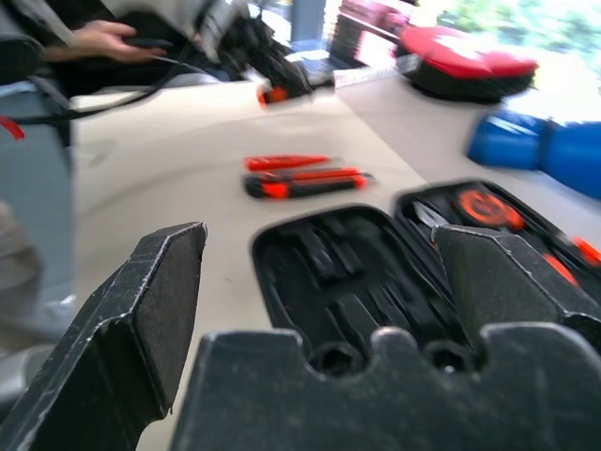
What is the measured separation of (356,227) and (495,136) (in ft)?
0.779

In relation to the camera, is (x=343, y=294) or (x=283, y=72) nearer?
(x=343, y=294)

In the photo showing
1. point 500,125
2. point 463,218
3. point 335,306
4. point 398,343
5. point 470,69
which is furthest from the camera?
point 470,69

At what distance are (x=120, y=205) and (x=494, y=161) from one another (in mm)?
425

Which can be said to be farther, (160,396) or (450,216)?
(450,216)

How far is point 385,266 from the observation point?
307 mm

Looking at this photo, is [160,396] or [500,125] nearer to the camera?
[160,396]

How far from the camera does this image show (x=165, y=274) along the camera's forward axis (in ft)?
0.229

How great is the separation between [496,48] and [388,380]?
688 mm

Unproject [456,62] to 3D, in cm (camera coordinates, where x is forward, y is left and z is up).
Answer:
(54.7, -23.7, 23.9)

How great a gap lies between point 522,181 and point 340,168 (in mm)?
215

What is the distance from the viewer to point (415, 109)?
56.9cm

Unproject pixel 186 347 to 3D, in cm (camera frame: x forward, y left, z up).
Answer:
(7.9, 2.4, -2.6)

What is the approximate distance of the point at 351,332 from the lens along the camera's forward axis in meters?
0.264

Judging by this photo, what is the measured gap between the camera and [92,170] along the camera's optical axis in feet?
1.356

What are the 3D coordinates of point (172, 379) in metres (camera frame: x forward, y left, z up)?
(0.069, 0.023, -0.029)

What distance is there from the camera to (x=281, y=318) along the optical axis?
0.879 ft

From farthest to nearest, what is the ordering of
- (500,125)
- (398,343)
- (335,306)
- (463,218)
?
(500,125) > (463,218) > (335,306) > (398,343)

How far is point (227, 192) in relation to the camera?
396mm

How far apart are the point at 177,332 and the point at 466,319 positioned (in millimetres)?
64

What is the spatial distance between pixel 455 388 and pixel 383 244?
0.945ft

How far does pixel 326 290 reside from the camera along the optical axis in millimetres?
295

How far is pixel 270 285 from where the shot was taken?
291 mm
